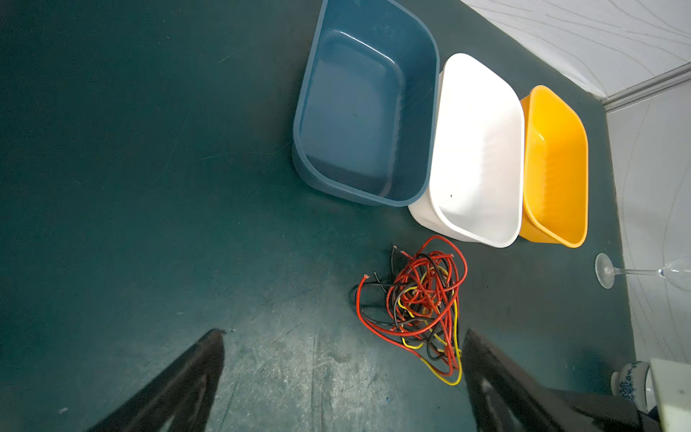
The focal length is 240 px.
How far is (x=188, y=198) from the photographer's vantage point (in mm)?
242

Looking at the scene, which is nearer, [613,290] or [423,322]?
[423,322]

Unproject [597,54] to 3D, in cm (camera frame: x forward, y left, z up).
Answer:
(56.0, -59.7, 33.0)

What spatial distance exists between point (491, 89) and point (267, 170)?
36.3 cm

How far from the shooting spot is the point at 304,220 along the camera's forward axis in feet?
0.934

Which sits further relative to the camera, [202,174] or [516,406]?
[202,174]

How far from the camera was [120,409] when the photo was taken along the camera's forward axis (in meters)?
0.060

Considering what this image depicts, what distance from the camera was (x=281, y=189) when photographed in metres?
0.280

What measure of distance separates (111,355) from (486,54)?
2.242ft

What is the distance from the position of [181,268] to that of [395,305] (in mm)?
234

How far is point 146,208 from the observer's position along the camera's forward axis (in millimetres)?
228

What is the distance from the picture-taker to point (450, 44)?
0.441m

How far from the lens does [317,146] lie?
300 mm

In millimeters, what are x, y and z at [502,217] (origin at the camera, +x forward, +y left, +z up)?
(352, -235, -15)

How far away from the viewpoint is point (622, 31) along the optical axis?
50.5 cm

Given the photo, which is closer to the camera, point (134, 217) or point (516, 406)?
point (516, 406)

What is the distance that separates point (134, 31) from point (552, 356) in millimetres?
720

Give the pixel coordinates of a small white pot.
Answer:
(632,378)
